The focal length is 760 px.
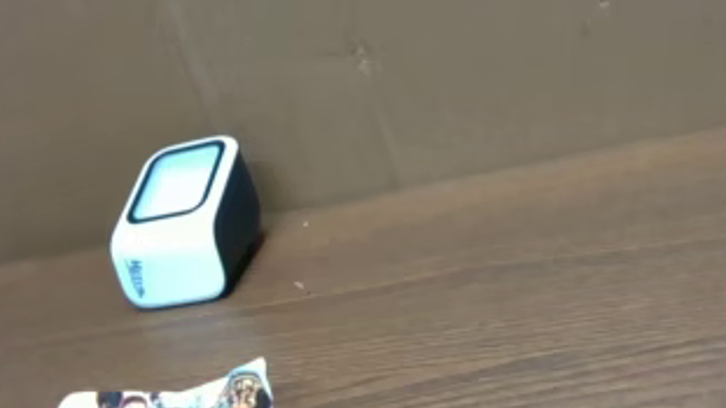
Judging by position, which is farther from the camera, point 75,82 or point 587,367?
point 75,82

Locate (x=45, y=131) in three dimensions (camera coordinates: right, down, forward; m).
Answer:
(-0.298, -0.068, 0.728)

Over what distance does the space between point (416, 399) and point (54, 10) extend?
48.0 cm

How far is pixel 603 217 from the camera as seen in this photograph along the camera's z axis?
509 mm

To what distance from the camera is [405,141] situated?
64.7 centimetres

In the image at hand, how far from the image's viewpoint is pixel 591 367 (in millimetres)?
380

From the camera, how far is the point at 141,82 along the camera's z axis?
2.228ft

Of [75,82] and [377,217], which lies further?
[75,82]

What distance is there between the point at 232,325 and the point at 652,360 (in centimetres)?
28.7

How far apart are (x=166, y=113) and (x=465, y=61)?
0.272 metres

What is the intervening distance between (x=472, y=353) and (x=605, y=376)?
78 mm

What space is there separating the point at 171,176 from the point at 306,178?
12.4 centimetres

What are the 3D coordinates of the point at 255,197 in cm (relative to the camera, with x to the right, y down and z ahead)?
(-8.9, -0.6, 64.4)

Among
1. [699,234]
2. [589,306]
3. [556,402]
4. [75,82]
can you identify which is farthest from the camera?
[75,82]

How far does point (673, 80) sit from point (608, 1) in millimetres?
81

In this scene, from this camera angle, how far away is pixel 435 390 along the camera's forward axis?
1.317 ft

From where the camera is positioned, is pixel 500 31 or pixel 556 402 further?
pixel 500 31

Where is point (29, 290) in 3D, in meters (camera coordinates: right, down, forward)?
(-0.308, 0.080, 0.715)

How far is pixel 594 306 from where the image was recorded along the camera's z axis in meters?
0.424

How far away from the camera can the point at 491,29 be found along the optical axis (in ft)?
1.925

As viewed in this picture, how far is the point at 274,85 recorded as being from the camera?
2.135 feet

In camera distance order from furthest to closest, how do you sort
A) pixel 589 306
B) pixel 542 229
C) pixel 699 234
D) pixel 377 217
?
pixel 377 217, pixel 542 229, pixel 699 234, pixel 589 306

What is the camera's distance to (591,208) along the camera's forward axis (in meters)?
0.529
